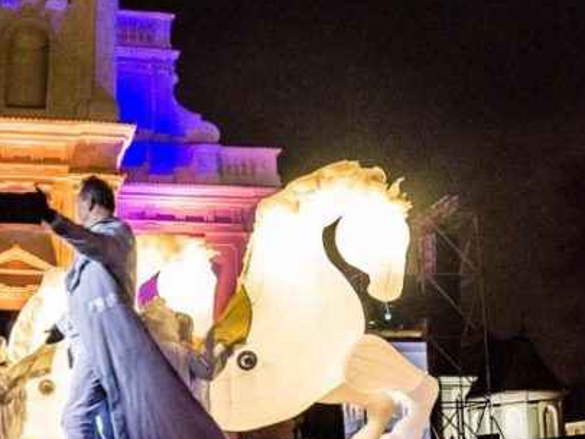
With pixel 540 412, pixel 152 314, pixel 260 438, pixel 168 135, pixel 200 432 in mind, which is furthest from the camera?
pixel 540 412

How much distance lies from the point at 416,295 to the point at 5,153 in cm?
2112

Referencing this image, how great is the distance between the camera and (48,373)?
27.7ft

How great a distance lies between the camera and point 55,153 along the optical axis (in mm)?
25941

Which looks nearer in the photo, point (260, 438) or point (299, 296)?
point (299, 296)

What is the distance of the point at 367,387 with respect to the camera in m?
8.24

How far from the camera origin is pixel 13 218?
85.1 feet

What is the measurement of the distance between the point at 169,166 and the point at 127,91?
2899mm

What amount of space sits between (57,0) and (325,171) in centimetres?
2144

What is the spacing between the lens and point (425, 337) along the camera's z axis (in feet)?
74.7

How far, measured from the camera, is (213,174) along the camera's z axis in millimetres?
29087

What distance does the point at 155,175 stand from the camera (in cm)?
2856

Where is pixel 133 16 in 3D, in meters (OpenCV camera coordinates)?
(-4.98, -6.36, 30.73)

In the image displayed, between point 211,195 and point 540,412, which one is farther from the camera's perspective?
point 540,412

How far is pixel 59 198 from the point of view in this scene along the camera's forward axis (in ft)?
82.2

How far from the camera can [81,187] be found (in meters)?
4.91

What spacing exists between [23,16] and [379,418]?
21844 mm

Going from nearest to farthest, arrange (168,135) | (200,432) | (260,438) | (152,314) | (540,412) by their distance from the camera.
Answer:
(200,432) < (152,314) < (260,438) < (168,135) < (540,412)

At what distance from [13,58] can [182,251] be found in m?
20.1

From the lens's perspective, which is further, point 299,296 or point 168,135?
point 168,135

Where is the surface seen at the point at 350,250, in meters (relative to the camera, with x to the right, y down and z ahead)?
(0.47, 0.26, 8.28)

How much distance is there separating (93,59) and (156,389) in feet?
78.8

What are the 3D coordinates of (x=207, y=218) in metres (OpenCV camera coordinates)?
(-2.48, -0.02, 28.59)
